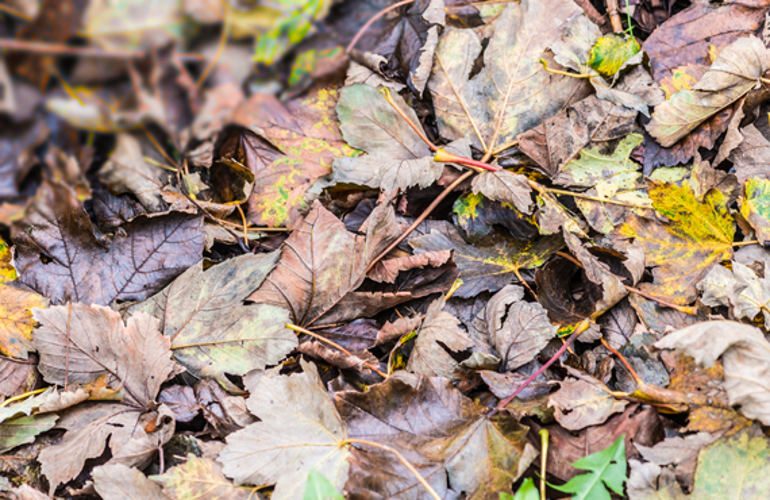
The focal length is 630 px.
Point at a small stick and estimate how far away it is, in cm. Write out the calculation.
Position in the image: (422, 218)
Edges: (366, 270), (473, 170)
Size in the image = sqrt((473 - 366)^2 + (270 - 170)^2) = 146 px
True size ≈ 8.6 cm
Depth = focal length * true size / size in the image = 630 * 8.6 / 146 = 37.1 cm
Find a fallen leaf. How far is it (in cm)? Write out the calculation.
Position in the image: (95, 262)
Edges: (16, 246), (200, 257)
Size in the image = sqrt((200 - 16)^2 + (257 - 246)^2) = 184 px
True size ≈ 10.6 cm
Depth = focal length * true size / size in the image = 630 * 10.6 / 184 = 36.3 cm
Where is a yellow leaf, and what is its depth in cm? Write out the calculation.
Position in the image: (682, 239)
Edges: (666, 299), (692, 188)
Size in the image = sqrt((692 - 666)^2 + (299 - 188)^2) = 114 px
True size ≈ 6.2 cm
Depth = focal length * true size / size in the image = 630 * 6.2 / 114 = 34.3 cm
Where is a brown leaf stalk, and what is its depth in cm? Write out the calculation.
Position in the image: (334, 345)
Edges: (288, 323), (387, 375)
Size in the image = sqrt((387 - 288)^2 + (375 - 323)^2) = 112 px
True size ≈ 6.0 cm
Depth = focal length * true size / size in the image = 630 * 6.0 / 112 = 33.8 cm
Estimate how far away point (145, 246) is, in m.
0.367
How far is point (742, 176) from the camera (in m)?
0.355
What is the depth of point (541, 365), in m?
0.334
